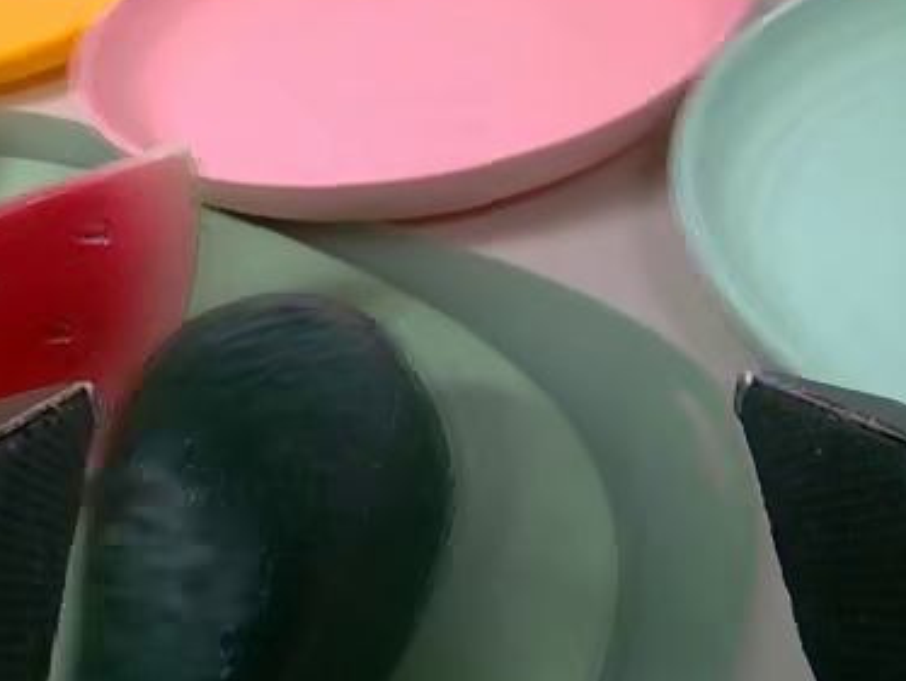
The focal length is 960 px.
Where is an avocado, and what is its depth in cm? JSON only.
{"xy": [270, 507], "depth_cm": 13.4}
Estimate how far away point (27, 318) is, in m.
0.18
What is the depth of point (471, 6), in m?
0.30
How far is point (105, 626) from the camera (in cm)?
13.4
